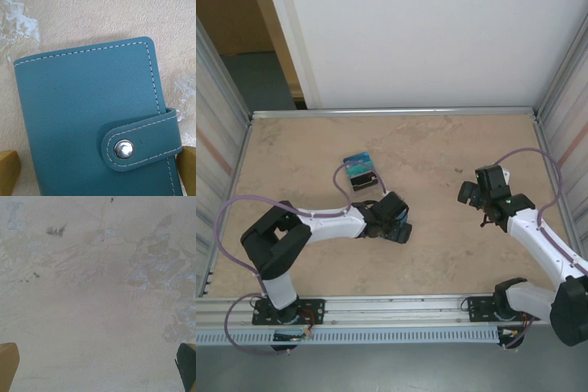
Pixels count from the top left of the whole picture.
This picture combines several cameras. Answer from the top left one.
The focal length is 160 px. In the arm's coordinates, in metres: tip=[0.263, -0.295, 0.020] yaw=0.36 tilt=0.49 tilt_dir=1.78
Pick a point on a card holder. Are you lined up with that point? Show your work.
Card holder: pixel (88, 110)
Going straight down, the gripper lands at: (96, 154)
Offset right in the image ≈ -0.006 m
Offset up in the image ≈ 0.028 m
Image right, in the arm's axes = (cos(yaw), sin(yaw)) = (cos(0.36), sin(0.36)) = (0.936, 0.352)
Image up, in the arm's axes = (-sin(yaw), cos(yaw)) = (-0.352, 0.936)
Move = offset right · image right + offset up · image up = -0.006 · (0.936, 0.352) + 0.028 · (-0.352, 0.936) = (-0.015, 0.024) m
Target = tip + move = (0.263, -0.295) + (-0.015, 0.024) = (0.248, -0.271) m
Distance to move = √((-0.015)² + 0.024²) = 0.028 m
Lined up (within 0.02 m)? 0.028 ≥ 0.02, so no
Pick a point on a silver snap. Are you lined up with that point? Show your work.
Silver snap: pixel (123, 149)
Going straight down, the gripper lands at: (96, 154)
Offset right in the image ≈ 0.010 m
Offset up in the image ≈ 0.010 m
Image right, in the arm's axes = (cos(yaw), sin(yaw)) = (cos(0.36), sin(0.36)) = (0.936, 0.352)
Image up, in the arm's axes = (-sin(yaw), cos(yaw)) = (-0.352, 0.936)
Move = offset right · image right + offset up · image up = 0.010 · (0.936, 0.352) + 0.010 · (-0.352, 0.936) = (0.006, 0.013) m
Target = tip + move = (0.263, -0.295) + (0.006, 0.013) = (0.269, -0.282) m
Distance to move = √(0.006² + 0.013²) = 0.014 m
Lined up (within 0.02 m)? 0.014 < 0.02, so yes
